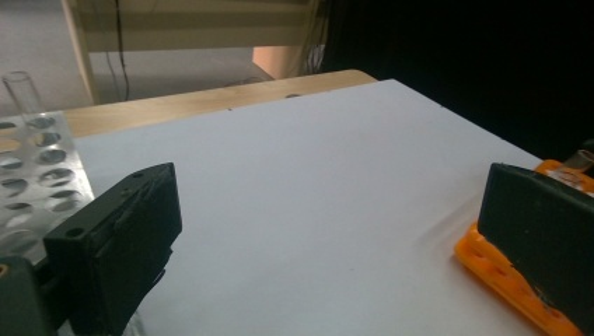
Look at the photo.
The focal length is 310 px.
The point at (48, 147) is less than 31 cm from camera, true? yes
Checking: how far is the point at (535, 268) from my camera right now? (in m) around 0.08 m
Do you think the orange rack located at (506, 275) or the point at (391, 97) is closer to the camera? the orange rack located at (506, 275)
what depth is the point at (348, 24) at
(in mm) around 1429 mm
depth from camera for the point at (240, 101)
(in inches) around 20 in
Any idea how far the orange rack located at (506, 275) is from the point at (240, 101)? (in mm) around 423 mm
